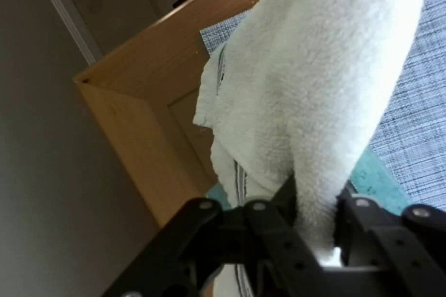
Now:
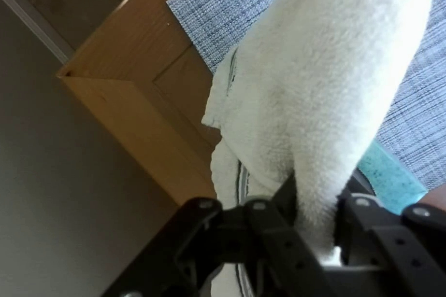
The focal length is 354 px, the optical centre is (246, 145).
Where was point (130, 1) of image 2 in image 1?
[166, 21]
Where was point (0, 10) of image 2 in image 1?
[41, 0]
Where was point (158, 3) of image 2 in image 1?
[191, 30]
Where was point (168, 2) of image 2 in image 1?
[201, 31]
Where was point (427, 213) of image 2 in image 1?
on the gripper
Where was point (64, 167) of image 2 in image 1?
[60, 166]
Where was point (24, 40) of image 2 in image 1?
[56, 32]
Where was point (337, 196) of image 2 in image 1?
on the gripper
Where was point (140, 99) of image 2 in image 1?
[152, 120]
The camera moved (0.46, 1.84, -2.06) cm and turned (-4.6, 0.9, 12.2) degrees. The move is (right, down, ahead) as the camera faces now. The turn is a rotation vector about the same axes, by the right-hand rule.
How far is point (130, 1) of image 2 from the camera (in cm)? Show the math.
In image 1: (166, 21)
Lens distortion: small
With the camera's turn undone = (166, 21) rotated by (4.6, -0.9, -12.2) degrees = (129, 9)
Shift in y = 9 - 1 = 8 px, too small to triangulate
Depth ≈ 38.7 cm
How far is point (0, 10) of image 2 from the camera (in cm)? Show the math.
In image 1: (41, 0)
Lens distortion: small
With the camera's turn undone = (41, 0) rotated by (4.6, -0.9, -12.2) degrees = (-4, 14)
Shift in x = -4 - 0 = -4 px, too small to triangulate
Depth ≈ 93.3 cm
